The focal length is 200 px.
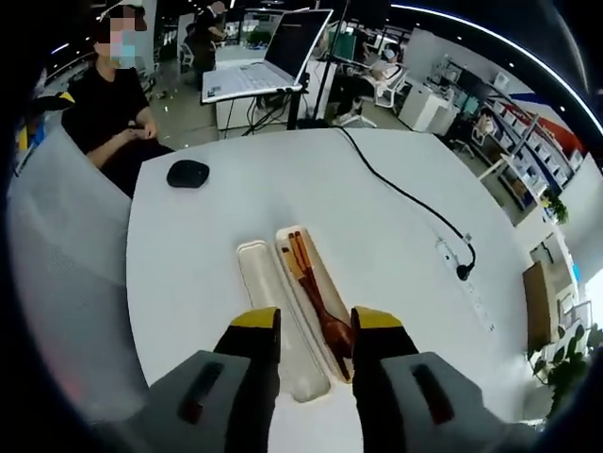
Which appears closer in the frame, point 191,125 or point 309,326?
point 309,326

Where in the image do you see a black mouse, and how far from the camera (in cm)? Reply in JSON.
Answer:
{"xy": [187, 173], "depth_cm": 33.1}

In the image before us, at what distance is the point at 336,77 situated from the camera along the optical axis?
1.889 metres

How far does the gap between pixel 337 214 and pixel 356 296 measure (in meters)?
0.155

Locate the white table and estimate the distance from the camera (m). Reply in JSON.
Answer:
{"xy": [188, 274], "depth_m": 0.248}

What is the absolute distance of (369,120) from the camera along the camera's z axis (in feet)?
7.772

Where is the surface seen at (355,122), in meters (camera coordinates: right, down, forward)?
(0.553, -1.236, 2.241)

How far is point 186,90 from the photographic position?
8.840 ft

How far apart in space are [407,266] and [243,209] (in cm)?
30.9

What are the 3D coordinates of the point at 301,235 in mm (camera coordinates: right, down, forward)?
(-16, 22, 310)

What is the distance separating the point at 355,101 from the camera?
201.3 cm

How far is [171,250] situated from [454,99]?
4.446 metres

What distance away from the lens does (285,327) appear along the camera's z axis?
0.236 metres

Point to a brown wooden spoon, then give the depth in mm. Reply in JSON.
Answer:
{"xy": [327, 321], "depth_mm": 237}

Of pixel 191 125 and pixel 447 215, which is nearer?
pixel 447 215

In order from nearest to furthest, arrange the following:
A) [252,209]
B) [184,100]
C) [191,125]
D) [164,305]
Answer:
1. [164,305]
2. [252,209]
3. [191,125]
4. [184,100]

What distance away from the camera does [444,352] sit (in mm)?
230

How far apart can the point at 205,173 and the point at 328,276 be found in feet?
0.984

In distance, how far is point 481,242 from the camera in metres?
0.413

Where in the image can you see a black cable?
(412, 197)

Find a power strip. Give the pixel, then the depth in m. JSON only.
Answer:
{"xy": [473, 294], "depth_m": 0.306}

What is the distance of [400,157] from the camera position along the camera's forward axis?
22.11 inches
